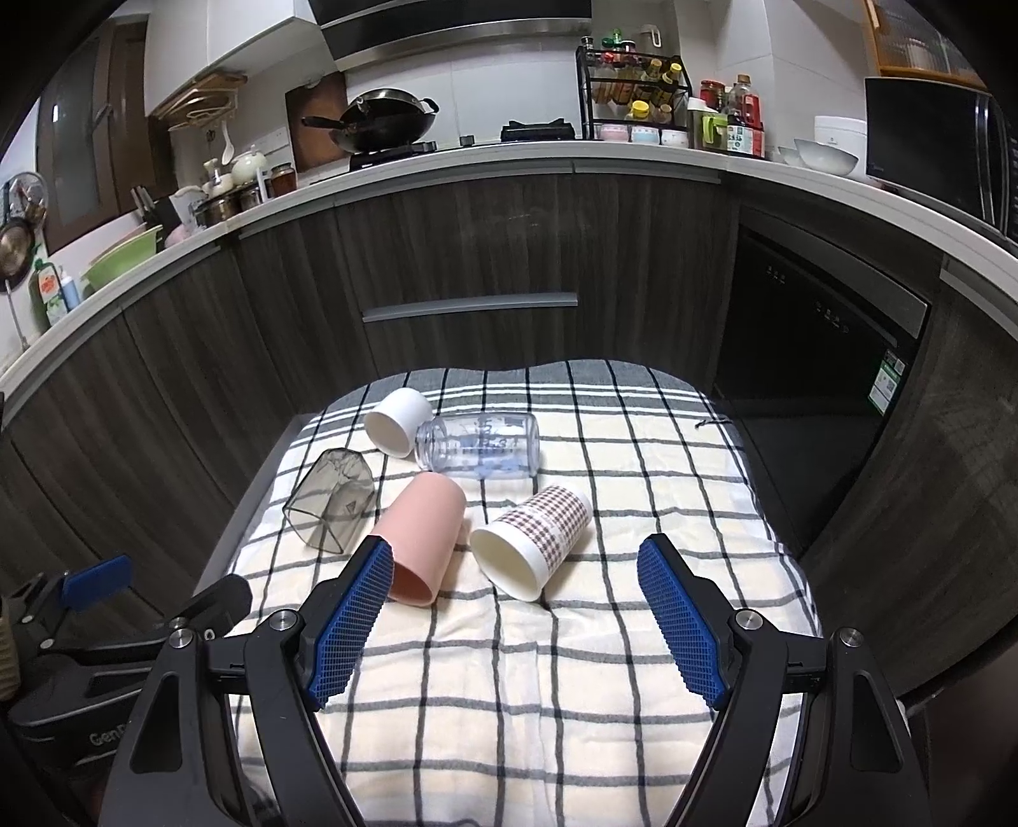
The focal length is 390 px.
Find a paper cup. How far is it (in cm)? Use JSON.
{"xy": [517, 549], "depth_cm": 27.6}
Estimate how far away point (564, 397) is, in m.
0.528
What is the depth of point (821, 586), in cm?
49.7
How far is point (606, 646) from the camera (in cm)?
27.3
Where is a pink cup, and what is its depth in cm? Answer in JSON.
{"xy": [422, 521], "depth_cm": 31.1}
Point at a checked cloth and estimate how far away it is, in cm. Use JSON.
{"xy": [482, 707], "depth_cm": 24.2}
